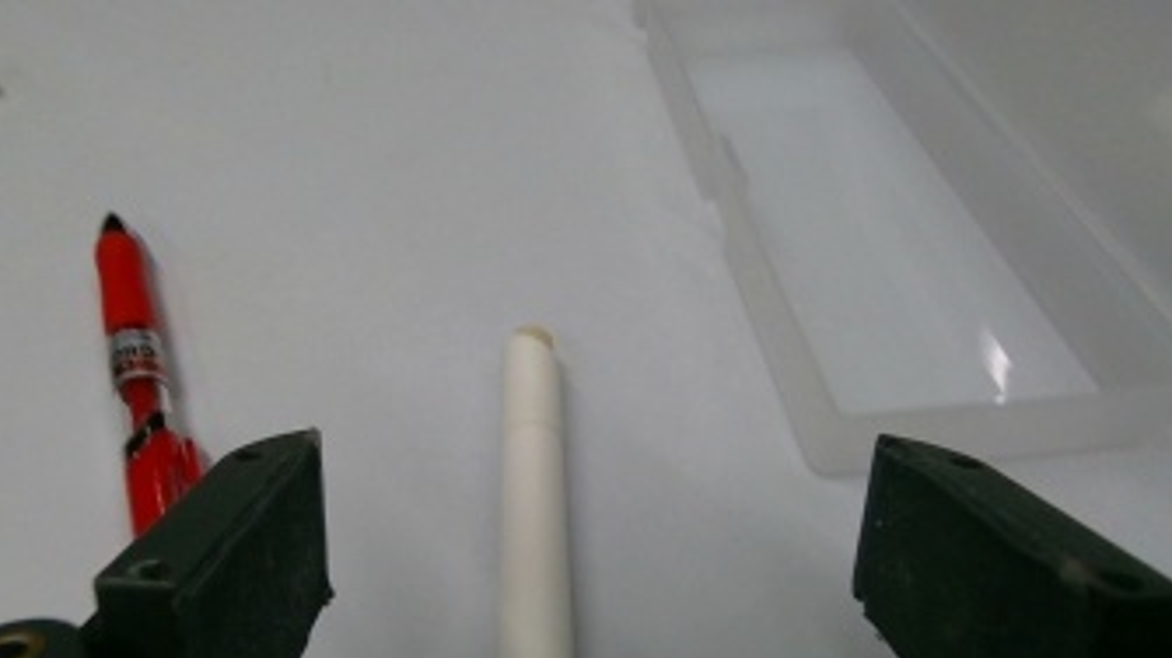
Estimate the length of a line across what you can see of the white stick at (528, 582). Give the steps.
True size ~ 1.2 cm
Endpoints: (502, 582), (572, 582)
Size in the image = 572 - 502 = 70 px
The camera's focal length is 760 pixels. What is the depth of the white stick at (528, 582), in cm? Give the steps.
Depth = focal length * true size / size in the image = 760 * 1.2 / 70 = 13.0 cm
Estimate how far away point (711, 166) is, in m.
0.209
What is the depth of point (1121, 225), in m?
0.195
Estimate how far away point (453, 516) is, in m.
0.152
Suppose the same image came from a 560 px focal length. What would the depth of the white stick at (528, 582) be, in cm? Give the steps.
Depth = focal length * true size / size in the image = 560 * 1.2 / 70 = 9.6 cm
